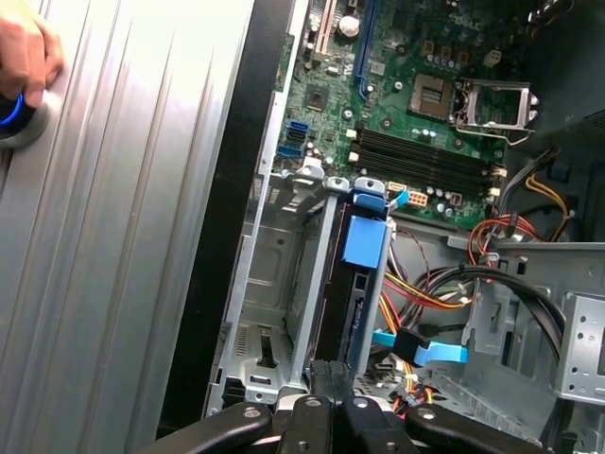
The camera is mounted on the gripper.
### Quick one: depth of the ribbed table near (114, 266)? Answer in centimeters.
34.3 centimeters.

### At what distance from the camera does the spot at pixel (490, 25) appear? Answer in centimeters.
37.7 centimeters.

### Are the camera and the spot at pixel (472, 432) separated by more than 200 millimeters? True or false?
False.

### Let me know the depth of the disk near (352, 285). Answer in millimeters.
212 millimeters.

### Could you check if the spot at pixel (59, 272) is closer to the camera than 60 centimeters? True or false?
True.

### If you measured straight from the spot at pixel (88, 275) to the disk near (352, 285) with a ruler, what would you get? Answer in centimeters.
25.8 centimeters.

